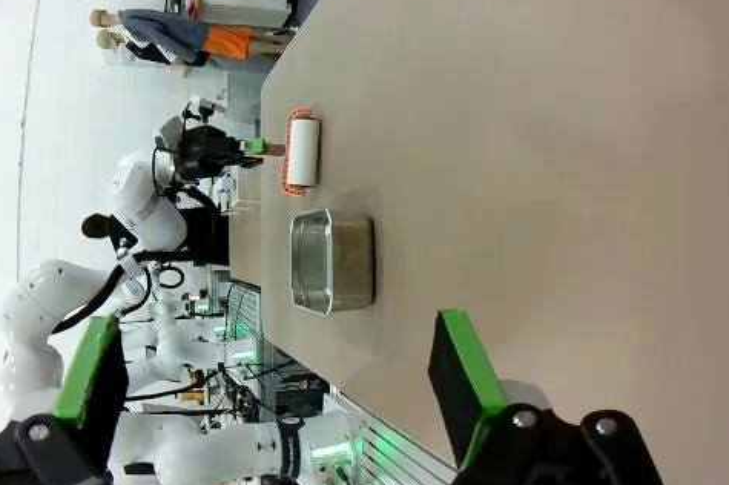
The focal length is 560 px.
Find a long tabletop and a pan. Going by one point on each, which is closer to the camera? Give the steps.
Long tabletop: at (564, 48), depth ≈ 32.1 cm
Pan: at (332, 260), depth ≈ 59.4 cm
Depths: 32.1 < 59.4
Closer: long tabletop
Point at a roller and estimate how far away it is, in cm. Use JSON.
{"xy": [304, 152], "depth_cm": 83.8}
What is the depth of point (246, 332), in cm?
245.7
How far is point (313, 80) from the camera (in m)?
0.878
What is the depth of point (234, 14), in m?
4.457
